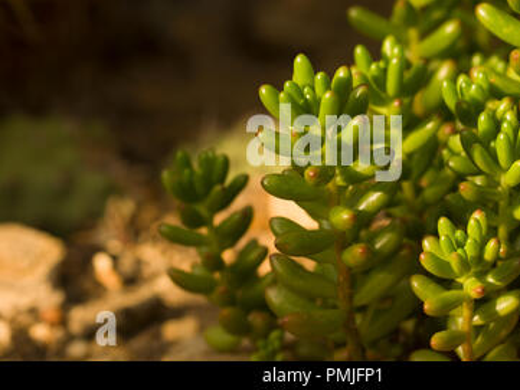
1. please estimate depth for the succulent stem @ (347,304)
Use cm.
29.9 cm
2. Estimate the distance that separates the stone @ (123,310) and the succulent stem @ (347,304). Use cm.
10.2 cm
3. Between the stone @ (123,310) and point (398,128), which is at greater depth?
the stone @ (123,310)
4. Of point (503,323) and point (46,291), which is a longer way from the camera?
point (46,291)
